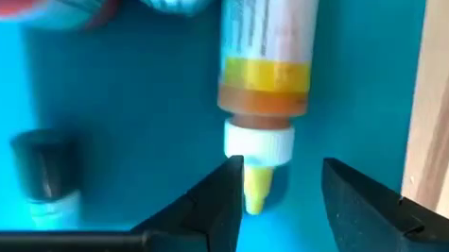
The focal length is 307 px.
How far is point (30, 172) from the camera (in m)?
0.105
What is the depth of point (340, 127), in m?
0.146
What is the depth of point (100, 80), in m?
0.114
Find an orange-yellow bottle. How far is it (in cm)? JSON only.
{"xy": [265, 50], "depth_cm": 9.5}
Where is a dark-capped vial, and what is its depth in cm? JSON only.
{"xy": [44, 165], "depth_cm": 10.5}
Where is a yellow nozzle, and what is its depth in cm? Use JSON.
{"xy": [257, 195], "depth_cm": 11.2}
